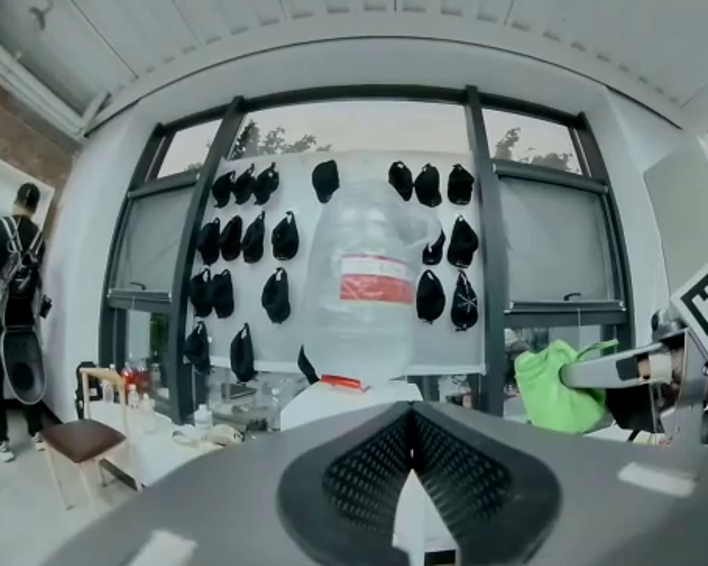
Input: Say the depth of the dispenser located at x=340, y=374.
Output: 0.493 metres
Input: camera to the point at x=512, y=276 longer than camera to the point at x=292, y=300? Answer yes or no.
Output: no
Input: ok so the point at x=396, y=367 and the point at x=304, y=142, which one is further away from the camera in this shot
Output: the point at x=304, y=142
Input: Tell me whether the point at x=565, y=426 is closer to the camera than the point at x=510, y=123. Answer yes or no.
Output: yes
Input: What's the z-distance of the point at x=253, y=395 from the camera?
Output: 1.246 metres
